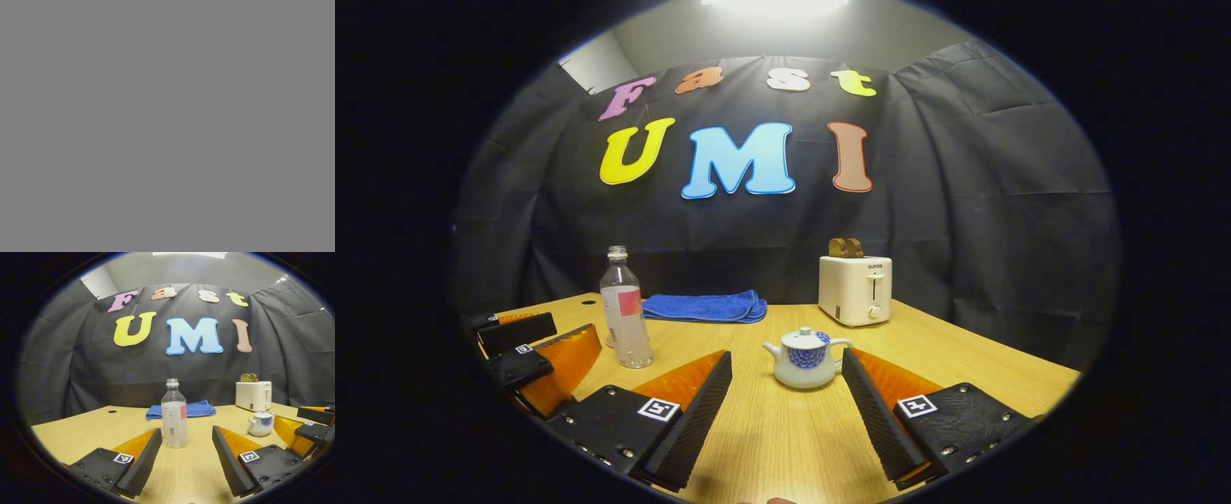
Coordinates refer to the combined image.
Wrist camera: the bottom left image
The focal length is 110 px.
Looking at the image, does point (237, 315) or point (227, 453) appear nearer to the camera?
point (227, 453)

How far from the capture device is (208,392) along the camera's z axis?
2.190 ft

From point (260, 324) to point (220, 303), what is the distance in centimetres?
41.9

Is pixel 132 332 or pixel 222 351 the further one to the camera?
pixel 132 332

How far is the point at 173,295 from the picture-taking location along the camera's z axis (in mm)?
753

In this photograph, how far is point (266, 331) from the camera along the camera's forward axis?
595mm

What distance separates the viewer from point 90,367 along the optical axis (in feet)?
2.539

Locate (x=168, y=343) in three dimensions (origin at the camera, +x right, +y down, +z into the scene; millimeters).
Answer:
(1, -260, 713)

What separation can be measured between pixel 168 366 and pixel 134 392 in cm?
30.1

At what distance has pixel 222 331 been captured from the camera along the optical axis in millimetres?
666

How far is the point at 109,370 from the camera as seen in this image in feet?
2.457

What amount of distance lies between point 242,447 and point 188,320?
0.855 m

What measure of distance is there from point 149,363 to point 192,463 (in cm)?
65.5

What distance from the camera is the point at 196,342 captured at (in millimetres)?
686

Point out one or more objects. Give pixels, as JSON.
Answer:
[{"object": "wooden table", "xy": [82, 427]}, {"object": "water bottle", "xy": [174, 413]}]

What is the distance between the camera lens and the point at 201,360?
0.675m

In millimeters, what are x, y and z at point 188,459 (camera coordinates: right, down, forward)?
(40, 211, 187)

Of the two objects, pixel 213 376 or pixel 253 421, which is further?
pixel 213 376
